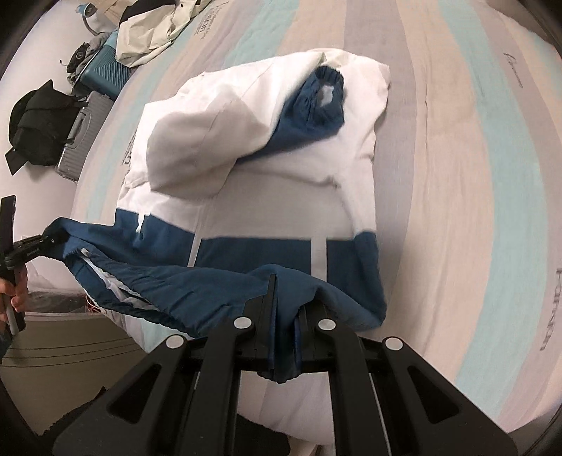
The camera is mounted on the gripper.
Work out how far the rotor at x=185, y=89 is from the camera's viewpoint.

rotor not found

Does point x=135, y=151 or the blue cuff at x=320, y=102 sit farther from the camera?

point x=135, y=151

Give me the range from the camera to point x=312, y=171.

around 27 centimeters

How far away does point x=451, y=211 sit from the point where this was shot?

around 22 centimeters

